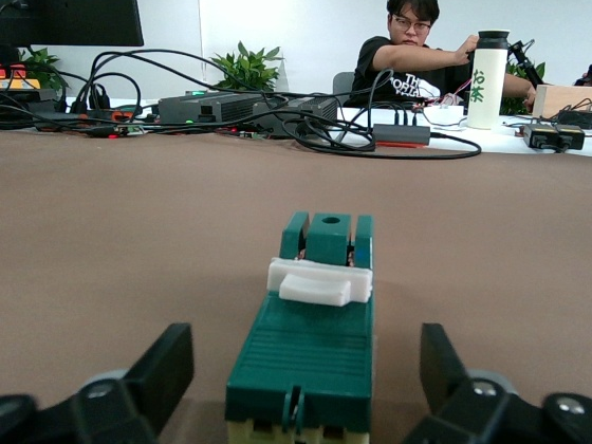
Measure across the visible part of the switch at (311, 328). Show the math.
Physical size ~ 4.3 cm
Opposite edges: (251, 327), (373, 330)
Apparent size = sqrt((373 - 251)**2 + (330 - 327)**2) = 122 px
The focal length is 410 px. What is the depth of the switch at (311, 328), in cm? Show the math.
Distance from the camera = focal length * physical size / apparent size = 410 * 4.3 / 122 = 14.5 cm
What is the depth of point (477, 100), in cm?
92.9
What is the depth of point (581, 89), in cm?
111.2
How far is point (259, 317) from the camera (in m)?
0.148
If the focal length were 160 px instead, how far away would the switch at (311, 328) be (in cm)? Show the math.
Distance from the camera = focal length * physical size / apparent size = 160 * 4.3 / 122 = 5.6 cm
